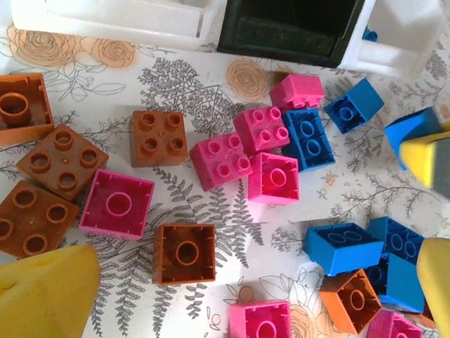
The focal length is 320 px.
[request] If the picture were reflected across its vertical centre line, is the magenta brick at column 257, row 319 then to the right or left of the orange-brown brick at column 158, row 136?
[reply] left
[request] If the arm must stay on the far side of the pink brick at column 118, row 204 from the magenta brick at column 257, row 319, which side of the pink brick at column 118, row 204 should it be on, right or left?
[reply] left
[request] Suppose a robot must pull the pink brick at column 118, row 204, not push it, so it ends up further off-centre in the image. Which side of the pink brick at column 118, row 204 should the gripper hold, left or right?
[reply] left
